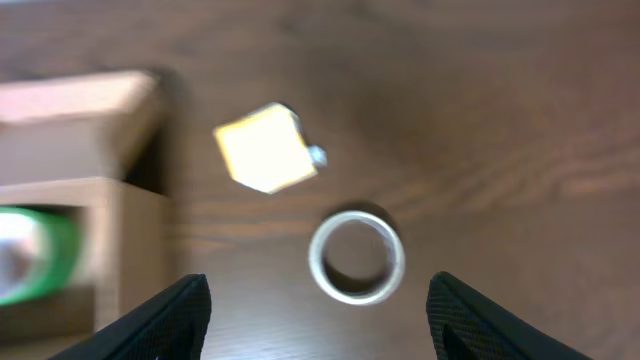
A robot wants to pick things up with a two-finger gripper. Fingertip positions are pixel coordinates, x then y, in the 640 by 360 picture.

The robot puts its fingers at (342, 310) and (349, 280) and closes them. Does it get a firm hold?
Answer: Yes

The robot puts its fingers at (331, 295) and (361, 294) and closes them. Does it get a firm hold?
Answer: No

